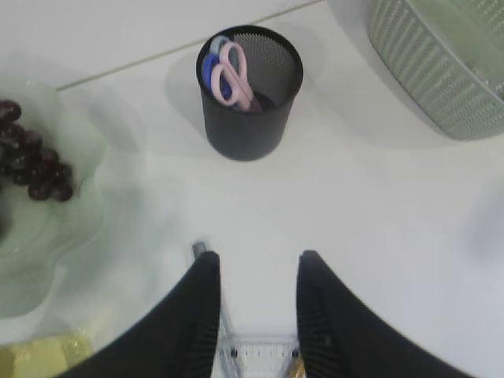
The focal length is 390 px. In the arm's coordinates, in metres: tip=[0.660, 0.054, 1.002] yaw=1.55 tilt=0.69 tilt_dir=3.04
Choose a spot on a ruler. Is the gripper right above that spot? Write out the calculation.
Ruler: pixel (264, 350)
Where the gripper would land: (236, 294)
Offset right in the picture: about 0.024 m
Offset up in the picture: about -0.046 m
Picture right, in the arm's axes = (cos(yaw), sin(yaw)) = (cos(1.55), sin(1.55)) = (0.021, 1.000)
Picture up, in the arm's axes = (-sin(yaw), cos(yaw)) = (-1.000, 0.021)
Move = offset right * picture right + offset up * picture up = 0.024 * (0.021, 1.000) + (-0.046) * (-1.000, 0.021) = (0.047, 0.023) m
Goal = tip + move = (0.660, 0.054) + (0.047, 0.023) = (0.707, 0.077) m
Length of the move = sqrt(0.047^2 + 0.023^2) = 0.052 m
Lined up (within 0.02 m)? 0.052 >= 0.02, so no
